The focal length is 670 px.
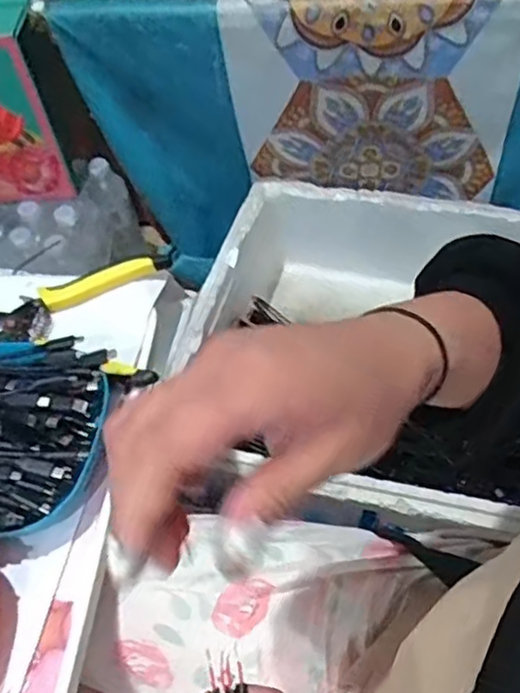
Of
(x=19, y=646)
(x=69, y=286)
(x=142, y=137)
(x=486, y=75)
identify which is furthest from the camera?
(x=142, y=137)

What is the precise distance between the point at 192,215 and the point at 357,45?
31.9 cm

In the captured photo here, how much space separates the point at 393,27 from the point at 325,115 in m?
0.13

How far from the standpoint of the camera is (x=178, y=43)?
0.77 m

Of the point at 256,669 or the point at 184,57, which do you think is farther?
the point at 184,57

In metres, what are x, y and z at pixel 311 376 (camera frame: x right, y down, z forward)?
(0.018, 0.012, 0.224)

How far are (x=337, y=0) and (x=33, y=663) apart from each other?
661 millimetres

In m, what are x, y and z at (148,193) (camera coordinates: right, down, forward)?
(-0.147, -0.194, 0.941)

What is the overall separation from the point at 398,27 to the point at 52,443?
1.829 ft

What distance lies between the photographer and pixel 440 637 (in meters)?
0.34

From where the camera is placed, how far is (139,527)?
0.20m

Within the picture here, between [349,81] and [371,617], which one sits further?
[349,81]

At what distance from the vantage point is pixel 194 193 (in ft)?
3.08

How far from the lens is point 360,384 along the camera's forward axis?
232 mm

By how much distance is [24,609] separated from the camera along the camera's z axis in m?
0.38

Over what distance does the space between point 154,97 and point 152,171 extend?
0.11 meters

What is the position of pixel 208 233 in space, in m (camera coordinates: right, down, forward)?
(-0.072, -0.150, 0.984)

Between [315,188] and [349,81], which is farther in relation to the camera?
[315,188]

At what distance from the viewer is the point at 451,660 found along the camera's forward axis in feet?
1.06

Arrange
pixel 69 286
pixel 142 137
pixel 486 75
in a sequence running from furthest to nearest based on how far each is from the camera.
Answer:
pixel 142 137, pixel 486 75, pixel 69 286

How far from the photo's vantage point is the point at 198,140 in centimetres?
87.4

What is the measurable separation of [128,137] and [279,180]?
194mm

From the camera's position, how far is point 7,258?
1.02 m
